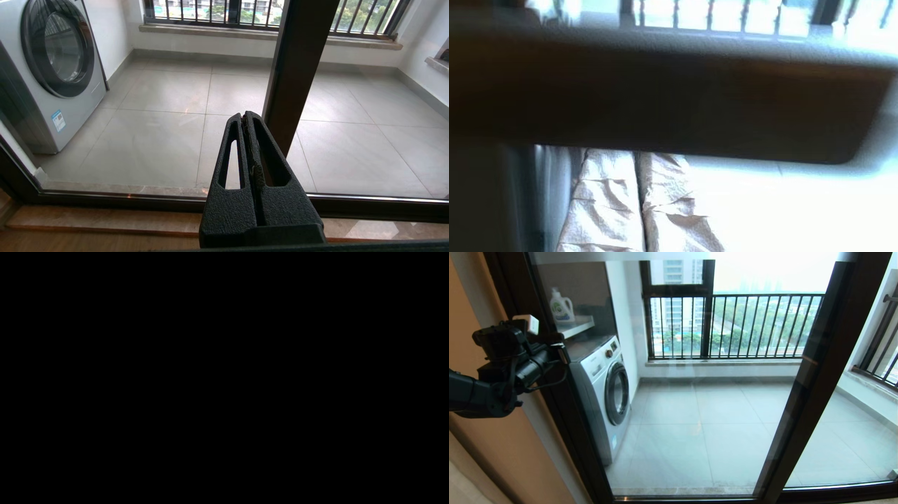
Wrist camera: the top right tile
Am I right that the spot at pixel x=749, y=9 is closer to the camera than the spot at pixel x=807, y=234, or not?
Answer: no
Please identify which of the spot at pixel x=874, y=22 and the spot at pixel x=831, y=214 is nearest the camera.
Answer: Pretty sure it's the spot at pixel x=831, y=214.
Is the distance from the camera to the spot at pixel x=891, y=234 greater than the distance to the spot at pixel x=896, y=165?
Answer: no
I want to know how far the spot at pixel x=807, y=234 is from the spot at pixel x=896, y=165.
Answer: I get 0.57 m.
